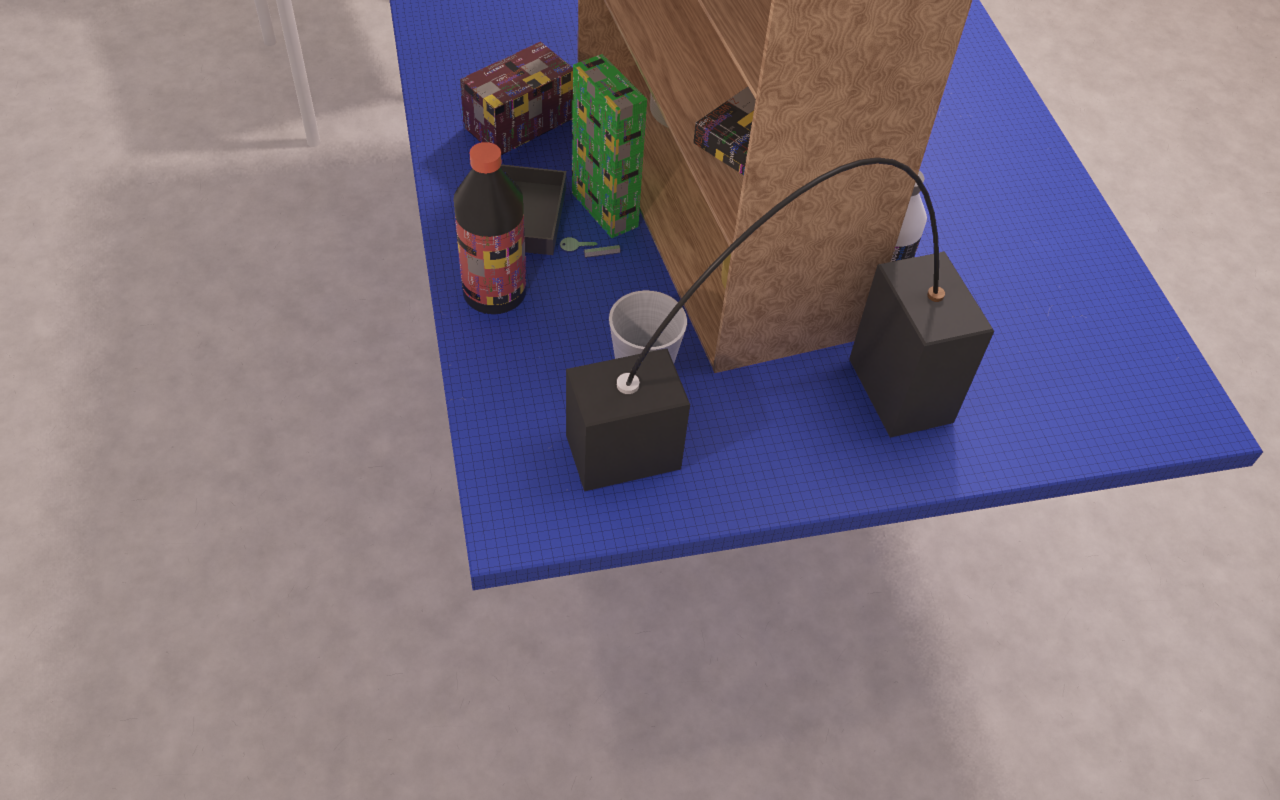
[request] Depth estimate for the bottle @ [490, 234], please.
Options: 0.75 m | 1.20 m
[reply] 1.20 m
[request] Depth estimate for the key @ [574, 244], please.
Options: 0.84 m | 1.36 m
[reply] 1.36 m
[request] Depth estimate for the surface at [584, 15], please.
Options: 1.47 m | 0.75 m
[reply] 1.47 m
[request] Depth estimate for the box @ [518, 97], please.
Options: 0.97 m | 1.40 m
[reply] 1.40 m
